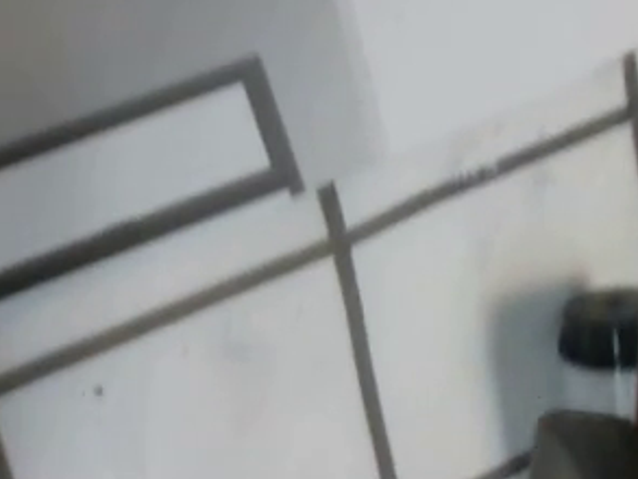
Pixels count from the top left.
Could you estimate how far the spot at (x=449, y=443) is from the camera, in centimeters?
Close to 16.7 cm.
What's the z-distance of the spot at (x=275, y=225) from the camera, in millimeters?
148 mm from the camera.
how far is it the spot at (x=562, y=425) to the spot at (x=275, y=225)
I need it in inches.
About 1.7 in.
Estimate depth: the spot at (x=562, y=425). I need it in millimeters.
Somewhere near 116 mm.
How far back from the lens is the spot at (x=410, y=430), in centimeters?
I'd say 16.3 cm.
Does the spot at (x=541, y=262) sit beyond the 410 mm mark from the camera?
No
